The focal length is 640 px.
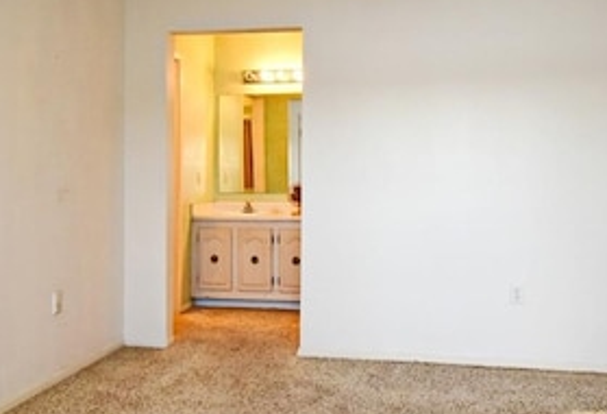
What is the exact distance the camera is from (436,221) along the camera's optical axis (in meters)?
3.87

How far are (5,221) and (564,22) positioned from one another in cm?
319

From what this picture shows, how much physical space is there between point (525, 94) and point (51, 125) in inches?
105

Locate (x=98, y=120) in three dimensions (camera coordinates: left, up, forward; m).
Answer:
(1.23, 0.51, 3.88)

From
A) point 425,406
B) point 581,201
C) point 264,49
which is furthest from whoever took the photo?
point 264,49

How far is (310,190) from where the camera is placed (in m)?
4.00

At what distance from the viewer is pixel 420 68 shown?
12.7ft

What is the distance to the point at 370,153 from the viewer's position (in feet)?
12.9

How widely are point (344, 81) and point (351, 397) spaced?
1.88 meters

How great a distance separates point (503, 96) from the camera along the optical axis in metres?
3.77

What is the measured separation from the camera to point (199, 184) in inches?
222

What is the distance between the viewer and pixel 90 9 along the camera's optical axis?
3771 mm

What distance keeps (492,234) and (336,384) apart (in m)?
1.29

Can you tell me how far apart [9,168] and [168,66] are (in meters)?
1.48

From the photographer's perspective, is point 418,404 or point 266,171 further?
point 266,171

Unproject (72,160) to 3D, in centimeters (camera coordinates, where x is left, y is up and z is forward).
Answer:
(128, 26, 359)

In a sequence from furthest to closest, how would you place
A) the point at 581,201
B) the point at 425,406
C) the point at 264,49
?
the point at 264,49, the point at 581,201, the point at 425,406

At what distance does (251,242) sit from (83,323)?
1933 mm

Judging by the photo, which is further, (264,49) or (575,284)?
(264,49)

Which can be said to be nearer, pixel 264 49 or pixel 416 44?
pixel 416 44

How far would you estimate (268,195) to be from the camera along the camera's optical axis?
5988 mm

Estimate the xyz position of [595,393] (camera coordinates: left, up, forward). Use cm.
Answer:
(-152, -97, 331)

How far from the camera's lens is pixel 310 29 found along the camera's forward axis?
400 cm
